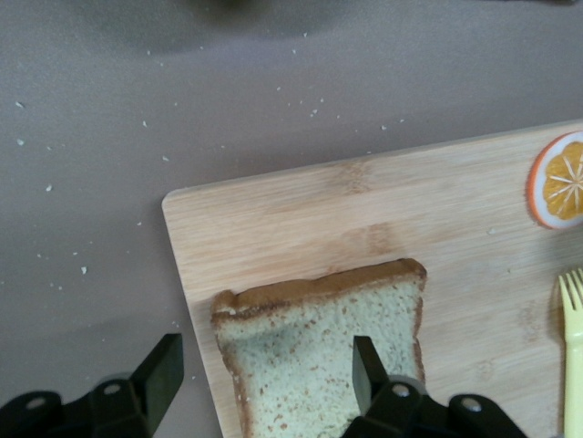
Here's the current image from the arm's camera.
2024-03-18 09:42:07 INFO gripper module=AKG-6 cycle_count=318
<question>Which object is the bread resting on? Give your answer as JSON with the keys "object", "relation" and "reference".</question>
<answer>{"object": "bread", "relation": "on", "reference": "wooden board"}</answer>
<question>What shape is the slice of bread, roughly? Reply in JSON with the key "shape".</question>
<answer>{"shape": "square"}</answer>
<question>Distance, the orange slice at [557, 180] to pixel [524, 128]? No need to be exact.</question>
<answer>36 mm</answer>
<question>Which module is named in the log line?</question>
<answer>AKG-6</answer>
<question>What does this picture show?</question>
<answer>A slice of bread, an orange slice and a yellow-green fork lie on a wooden board on a grey surface scattered with crumbs, with black gripper fingers at the bottom edge.</answer>
